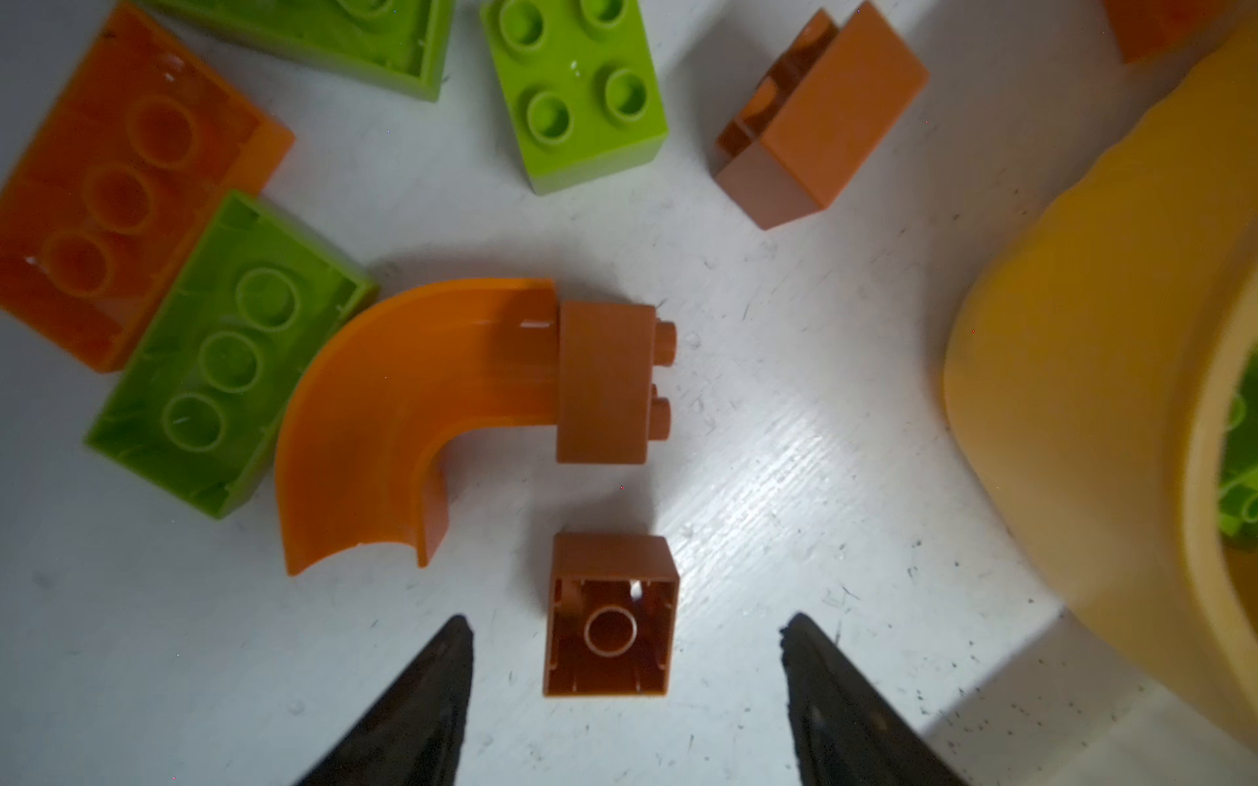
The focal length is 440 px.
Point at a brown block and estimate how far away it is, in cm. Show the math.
Pixel: (613, 574)
Endpoints: (548, 612), (674, 620)
Size in pixels = √((674 − 548)² + (620 − 612)²) = 126 px
Real size ≈ 3.1 cm
Distance from the camera = focal length × real size ÷ size in pixels = 440 × 3.1 ÷ 126 = 10.8 cm
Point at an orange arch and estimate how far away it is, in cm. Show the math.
Pixel: (443, 364)
Endpoints: (410, 291), (427, 563)
Size in pixels = √((427 − 410)² + (563 − 291)²) = 273 px
Real size ≈ 6.0 cm
Distance from the camera = focal length × real size ÷ size in pixels = 440 × 6.0 ÷ 273 = 9.7 cm
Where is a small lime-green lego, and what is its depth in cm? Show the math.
Pixel: (570, 50)
Endpoints: (505, 101), (651, 59)
Size in pixels = √((651 − 505)² + (101 − 59)²) = 152 px
Real size ≈ 3.1 cm
Distance from the camera = focal length × real size ÷ size in pixels = 440 × 3.1 ÷ 152 = 9.0 cm
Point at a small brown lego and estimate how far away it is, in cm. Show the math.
Pixel: (613, 339)
Endpoints: (615, 463), (618, 304)
Size in pixels = √((618 − 615)² + (463 − 304)²) = 159 px
Real size ≈ 3.1 cm
Distance from the camera = focal length × real size ÷ size in pixels = 440 × 3.1 ÷ 159 = 8.6 cm
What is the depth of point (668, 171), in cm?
11.4
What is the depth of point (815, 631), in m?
0.09
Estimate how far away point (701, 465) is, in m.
0.13
